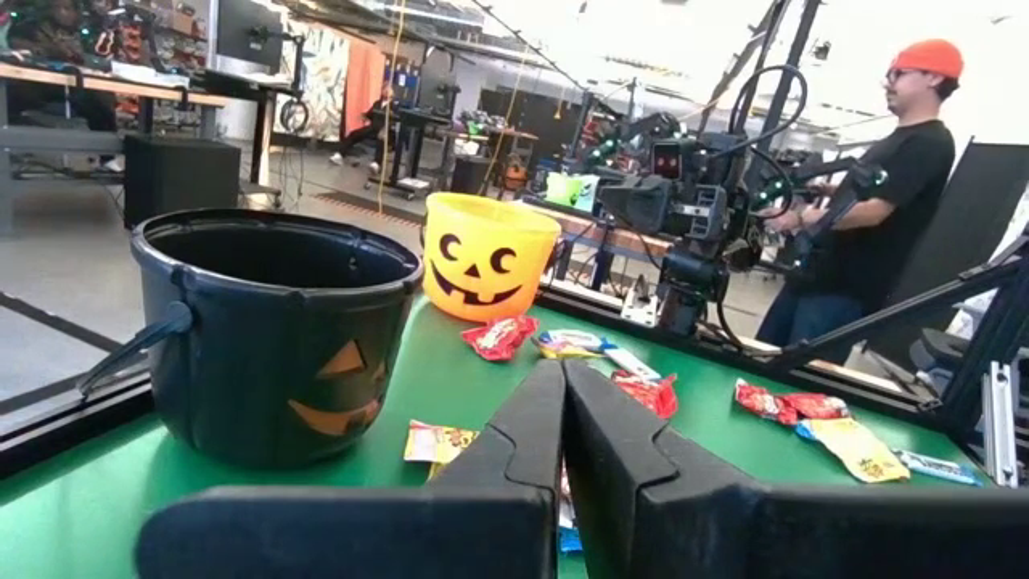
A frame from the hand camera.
> So how long's the red packet at (x=494, y=338)? No need to be exact.
8 centimetres
> Is the black bucket nearer the camera than the red packet at (x=494, y=338), or is it the reverse?
The black bucket
> Along the viewing direction, how far away is the yellow packet at (x=848, y=439)? No need to be exact.
56 centimetres
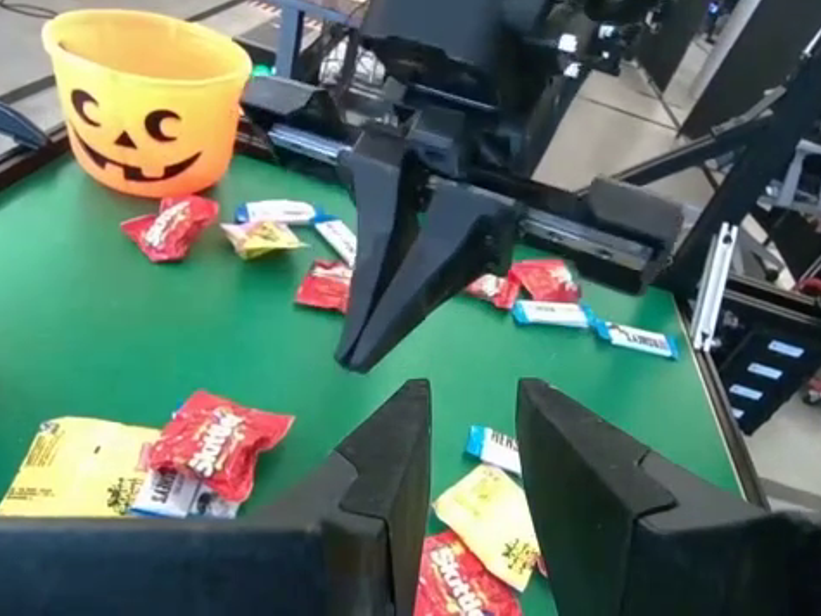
> Is the red packet at (x=166, y=232) nearer the camera than the yellow packet at (x=481, y=506), or is it the reverse?
The yellow packet
> Along the viewing direction, how far away is the orange bucket? No need to be exact.
47 centimetres
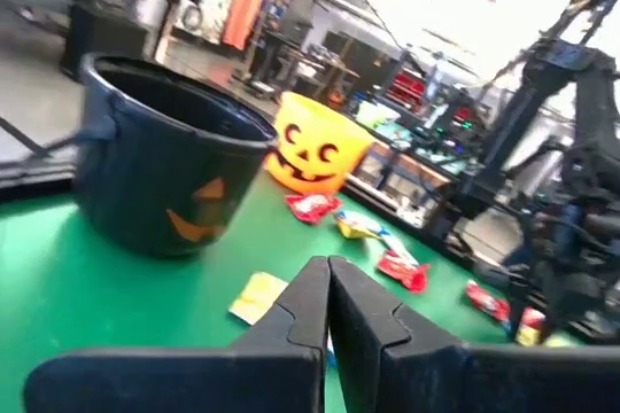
> Is the red packet at (x=310, y=207) nearer the camera than the black bucket, or is it the reverse?
The black bucket
